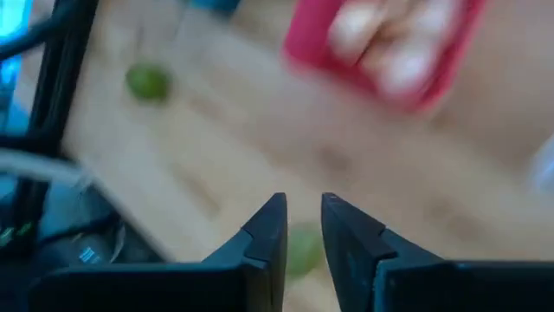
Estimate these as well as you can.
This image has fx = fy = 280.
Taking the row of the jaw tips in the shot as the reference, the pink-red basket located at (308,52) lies above it.
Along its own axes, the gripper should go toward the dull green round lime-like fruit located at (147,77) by 7 inches left and 1 inch up.
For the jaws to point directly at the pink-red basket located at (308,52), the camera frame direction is up.
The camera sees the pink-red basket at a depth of 10 inches.
